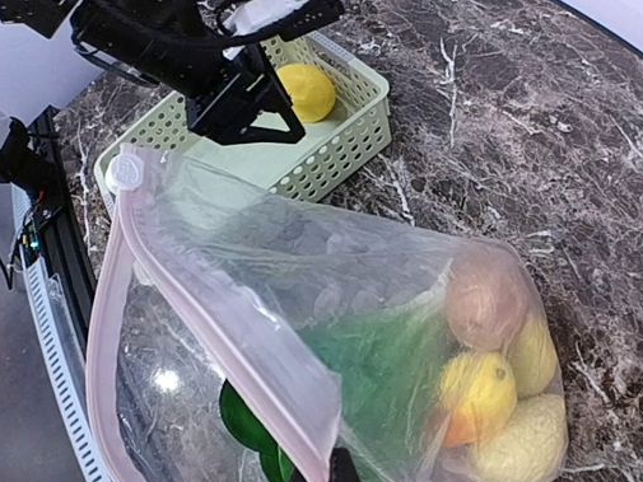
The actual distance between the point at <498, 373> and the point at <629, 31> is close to 48.4cm.
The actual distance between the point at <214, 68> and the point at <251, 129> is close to 6.4cm.
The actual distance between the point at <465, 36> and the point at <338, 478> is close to 54.0cm.
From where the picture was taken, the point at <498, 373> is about 24.8cm away.
